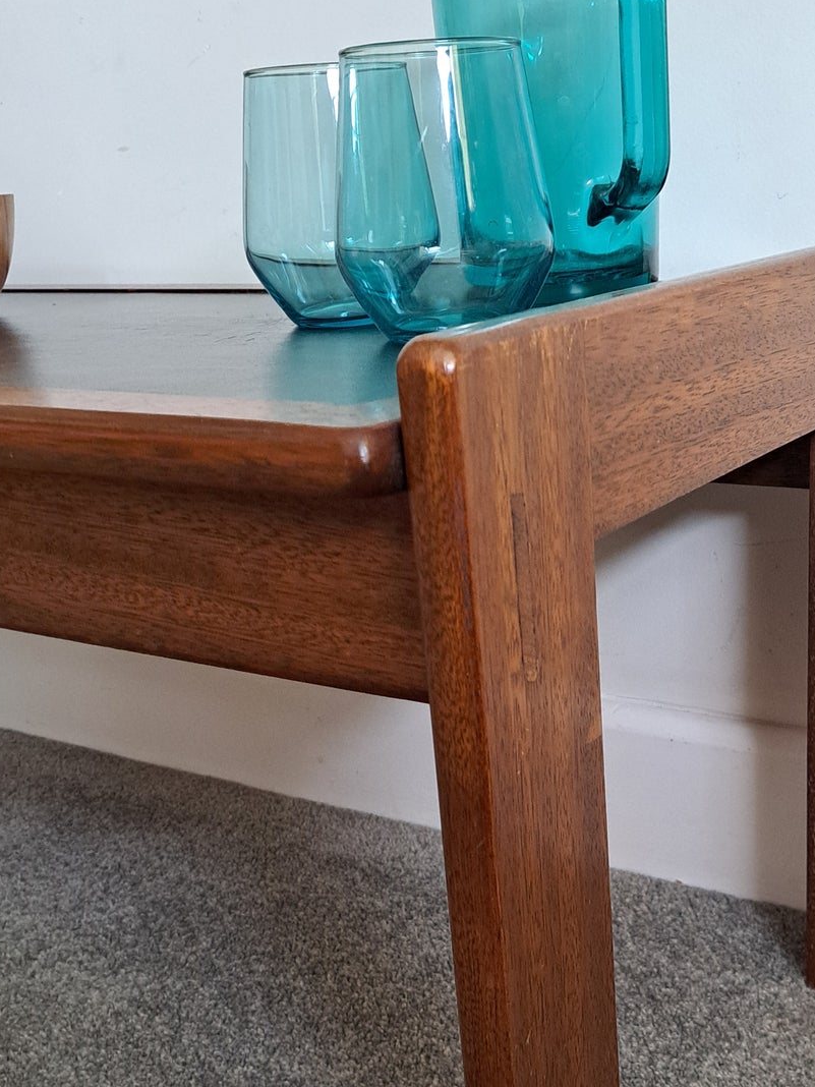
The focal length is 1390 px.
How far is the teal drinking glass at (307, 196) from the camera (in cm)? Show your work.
Endpoints: (278, 66), (313, 329)
Actual span ≈ 15.1 cm
Span in the image = √((313 − 278)² + (329 − 66)²) = 265 px
Depth = focal length × actual span / span in the image = 1390 × 15.1 / 265 = 79.2 cm
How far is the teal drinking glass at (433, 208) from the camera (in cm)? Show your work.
Endpoints: (437, 40), (437, 331)
Actual span ≈ 13.6 cm
Span in the image = 331 − 40 = 291 px
Depth = focal length × actual span / span in the image = 1390 × 13.6 / 291 = 65.0 cm
